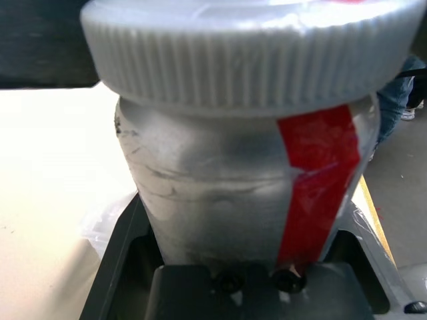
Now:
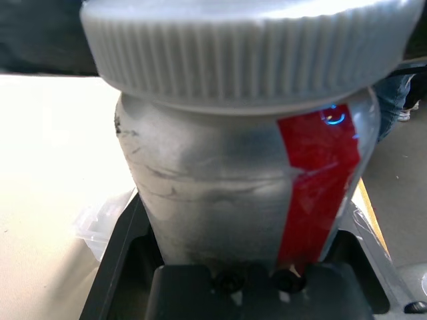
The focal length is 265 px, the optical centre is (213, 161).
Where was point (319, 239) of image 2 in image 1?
on the gripper
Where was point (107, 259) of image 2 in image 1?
on the gripper
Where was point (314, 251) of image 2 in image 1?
on the gripper
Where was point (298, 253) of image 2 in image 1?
on the gripper
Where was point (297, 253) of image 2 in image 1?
on the gripper
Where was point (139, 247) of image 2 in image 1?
on the gripper
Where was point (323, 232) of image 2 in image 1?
on the gripper
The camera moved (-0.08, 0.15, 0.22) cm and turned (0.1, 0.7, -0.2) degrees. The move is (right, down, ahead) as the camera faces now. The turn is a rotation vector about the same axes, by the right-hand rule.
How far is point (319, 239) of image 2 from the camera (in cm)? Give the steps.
Match in image 1: it moves with the camera, so can't triangulate
Depth by eye ≈ 7.0 cm
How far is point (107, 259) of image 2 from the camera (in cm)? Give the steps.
Match in image 1: it moves with the camera, so can't triangulate
Depth by eye ≈ 7.8 cm
